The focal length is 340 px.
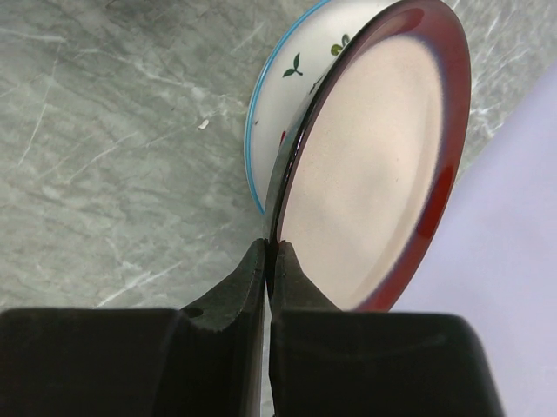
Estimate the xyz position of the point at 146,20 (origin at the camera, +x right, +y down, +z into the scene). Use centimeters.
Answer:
(-7.5, -10.1, 18.4)

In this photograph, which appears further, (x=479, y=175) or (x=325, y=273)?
(x=479, y=175)

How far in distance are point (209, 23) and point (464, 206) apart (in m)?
0.351

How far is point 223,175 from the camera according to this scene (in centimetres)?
24.0

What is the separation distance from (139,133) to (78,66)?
0.045 m

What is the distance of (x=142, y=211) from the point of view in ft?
0.725

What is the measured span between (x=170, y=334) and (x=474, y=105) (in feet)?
1.289

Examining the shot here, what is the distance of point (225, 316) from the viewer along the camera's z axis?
0.071 m

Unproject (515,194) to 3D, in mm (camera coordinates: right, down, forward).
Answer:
(259, -14, 381)

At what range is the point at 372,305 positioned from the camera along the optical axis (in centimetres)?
24.8

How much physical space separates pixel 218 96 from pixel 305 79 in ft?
0.218

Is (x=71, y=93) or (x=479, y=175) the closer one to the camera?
(x=71, y=93)

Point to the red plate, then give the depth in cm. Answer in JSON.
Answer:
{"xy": [374, 174], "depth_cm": 20.4}

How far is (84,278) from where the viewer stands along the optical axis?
21.8cm

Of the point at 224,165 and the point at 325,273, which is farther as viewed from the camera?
the point at 224,165

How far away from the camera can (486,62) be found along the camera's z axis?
332mm

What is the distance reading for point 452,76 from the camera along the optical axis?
206 mm

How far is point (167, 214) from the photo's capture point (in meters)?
0.230
